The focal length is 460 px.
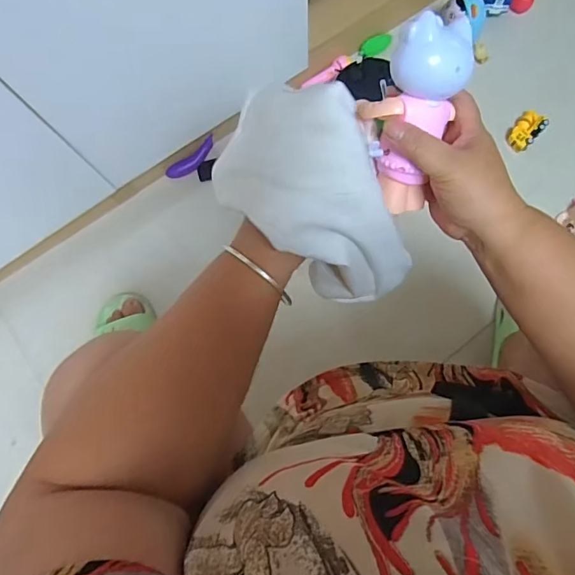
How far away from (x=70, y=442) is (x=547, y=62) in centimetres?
126.3

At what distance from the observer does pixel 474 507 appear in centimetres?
25.3

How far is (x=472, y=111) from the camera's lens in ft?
1.109

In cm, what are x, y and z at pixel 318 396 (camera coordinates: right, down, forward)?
(4.9, 16.0, 70.6)

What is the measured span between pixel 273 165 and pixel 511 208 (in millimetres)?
171

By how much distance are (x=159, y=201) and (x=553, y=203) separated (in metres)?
0.971

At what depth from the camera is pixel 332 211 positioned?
0.296 meters

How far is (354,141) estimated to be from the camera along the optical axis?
301mm

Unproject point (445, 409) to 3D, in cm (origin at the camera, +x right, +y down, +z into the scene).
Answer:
(13.4, 10.1, 38.9)

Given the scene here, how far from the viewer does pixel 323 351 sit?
2.967 feet

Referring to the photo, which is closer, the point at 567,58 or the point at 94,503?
the point at 94,503

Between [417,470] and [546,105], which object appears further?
[546,105]

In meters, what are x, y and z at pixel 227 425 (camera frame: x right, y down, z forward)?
(-0.042, 0.098, 0.348)

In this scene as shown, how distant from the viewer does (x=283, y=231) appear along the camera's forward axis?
293 millimetres

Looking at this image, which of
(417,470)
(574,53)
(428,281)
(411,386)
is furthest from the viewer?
(574,53)

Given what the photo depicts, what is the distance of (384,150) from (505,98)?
103.9 cm

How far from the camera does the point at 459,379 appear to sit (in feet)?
1.764

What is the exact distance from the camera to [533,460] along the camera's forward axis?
26.3cm

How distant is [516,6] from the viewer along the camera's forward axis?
92.4 centimetres

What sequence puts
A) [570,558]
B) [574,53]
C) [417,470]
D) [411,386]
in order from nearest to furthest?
[570,558], [417,470], [411,386], [574,53]

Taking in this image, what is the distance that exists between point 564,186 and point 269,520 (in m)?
1.169

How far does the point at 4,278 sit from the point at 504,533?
0.869 meters

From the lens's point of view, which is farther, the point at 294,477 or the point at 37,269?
the point at 37,269
